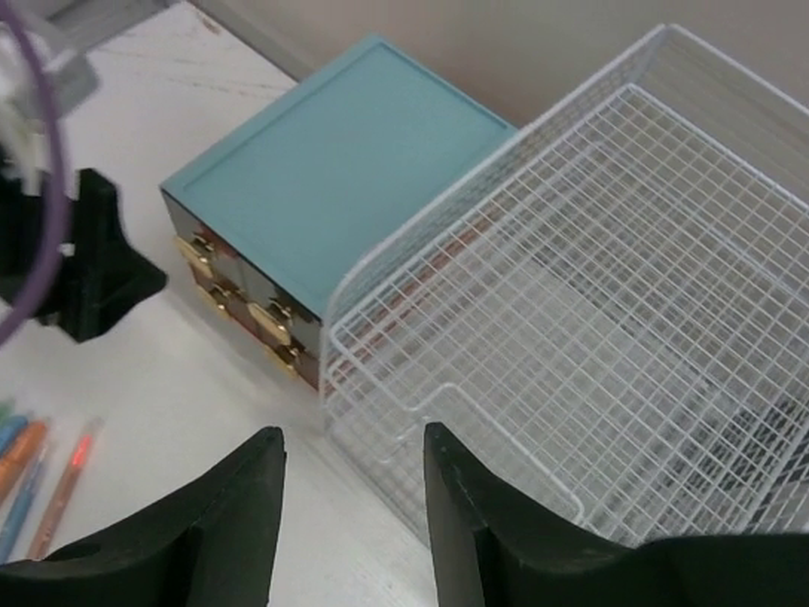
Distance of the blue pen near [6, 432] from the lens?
46.5 centimeters
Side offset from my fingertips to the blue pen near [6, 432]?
left: 28.8 centimeters
